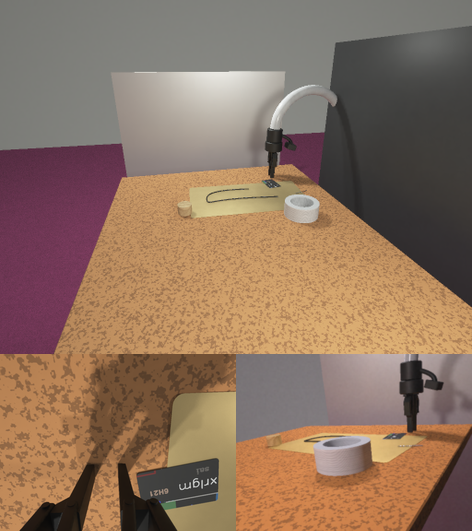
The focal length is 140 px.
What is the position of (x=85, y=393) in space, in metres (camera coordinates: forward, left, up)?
(0.120, 0.029, 0.043)

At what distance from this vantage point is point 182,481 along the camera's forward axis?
0.149 meters

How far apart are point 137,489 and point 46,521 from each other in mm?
99

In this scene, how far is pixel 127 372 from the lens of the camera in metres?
0.116

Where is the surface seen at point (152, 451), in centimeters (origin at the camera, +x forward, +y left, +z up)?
(13.9, -3.5, -0.9)

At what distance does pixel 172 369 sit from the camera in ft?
0.381

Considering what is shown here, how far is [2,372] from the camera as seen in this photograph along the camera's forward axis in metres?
0.114

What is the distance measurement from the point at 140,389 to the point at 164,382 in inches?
0.85

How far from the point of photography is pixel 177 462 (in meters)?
0.142

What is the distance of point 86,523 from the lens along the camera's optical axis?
6.52 inches

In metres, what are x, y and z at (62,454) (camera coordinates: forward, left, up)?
(0.137, 0.056, -0.012)

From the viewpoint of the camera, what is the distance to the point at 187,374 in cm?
11.8

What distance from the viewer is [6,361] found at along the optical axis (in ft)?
0.365

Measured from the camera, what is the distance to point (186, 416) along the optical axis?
128 mm
